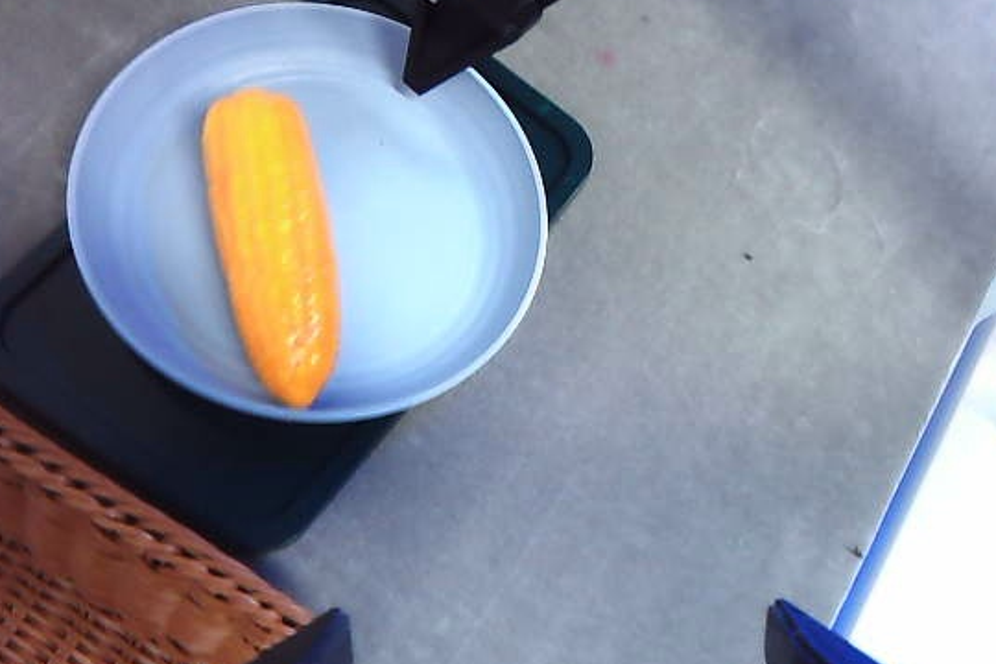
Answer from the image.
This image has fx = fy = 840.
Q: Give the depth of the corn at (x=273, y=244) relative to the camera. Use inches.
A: 13.9 in.
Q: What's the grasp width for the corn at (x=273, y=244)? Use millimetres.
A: Around 47 mm across.
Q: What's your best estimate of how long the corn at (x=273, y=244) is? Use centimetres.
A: Best guess, 14.7 cm.
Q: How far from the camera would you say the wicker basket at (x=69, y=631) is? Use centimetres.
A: Its depth is about 32.1 cm.
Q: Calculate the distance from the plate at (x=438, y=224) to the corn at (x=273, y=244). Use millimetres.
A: That's roughly 87 mm.
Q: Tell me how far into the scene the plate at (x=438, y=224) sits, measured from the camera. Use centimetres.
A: The plate at (x=438, y=224) sits about 41.0 cm away.
